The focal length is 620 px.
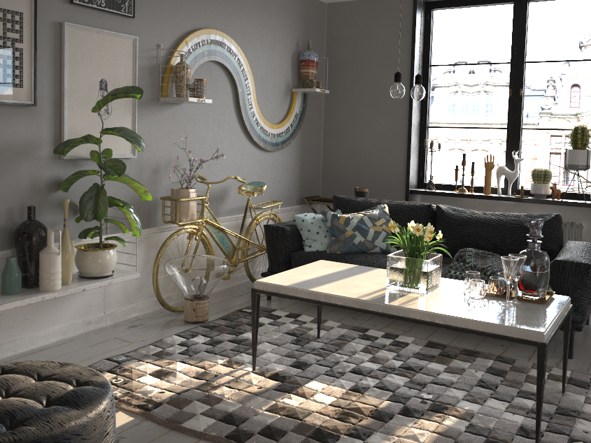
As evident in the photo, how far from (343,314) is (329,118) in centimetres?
245

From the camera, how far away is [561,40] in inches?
1300

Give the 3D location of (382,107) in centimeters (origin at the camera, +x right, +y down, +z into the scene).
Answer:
(85, -111, 593)

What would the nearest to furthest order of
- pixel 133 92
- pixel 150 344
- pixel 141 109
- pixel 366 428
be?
pixel 366 428, pixel 133 92, pixel 150 344, pixel 141 109

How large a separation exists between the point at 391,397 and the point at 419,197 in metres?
3.32

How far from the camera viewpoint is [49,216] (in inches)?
143

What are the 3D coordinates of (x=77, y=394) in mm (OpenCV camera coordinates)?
(-756, 597, 2193)

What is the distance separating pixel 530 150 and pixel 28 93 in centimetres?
3455

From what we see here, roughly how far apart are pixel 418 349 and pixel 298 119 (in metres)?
2.78

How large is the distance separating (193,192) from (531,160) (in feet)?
110

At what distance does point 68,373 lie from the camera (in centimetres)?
239

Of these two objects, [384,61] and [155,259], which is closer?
[155,259]

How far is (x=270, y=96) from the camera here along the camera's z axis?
17.9 feet

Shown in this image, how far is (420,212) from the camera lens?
185 inches

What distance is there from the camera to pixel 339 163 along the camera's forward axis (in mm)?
6238

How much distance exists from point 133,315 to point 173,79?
167 cm

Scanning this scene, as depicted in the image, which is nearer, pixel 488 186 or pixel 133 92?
pixel 133 92

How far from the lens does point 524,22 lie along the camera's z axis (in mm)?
5346

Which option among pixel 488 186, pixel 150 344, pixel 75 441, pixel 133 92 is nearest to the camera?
pixel 75 441

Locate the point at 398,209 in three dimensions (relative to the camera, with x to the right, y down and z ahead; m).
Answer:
(0.80, -0.09, 4.79)

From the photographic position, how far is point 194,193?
433 centimetres

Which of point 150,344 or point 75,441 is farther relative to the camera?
point 150,344

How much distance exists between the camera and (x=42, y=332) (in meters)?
3.68
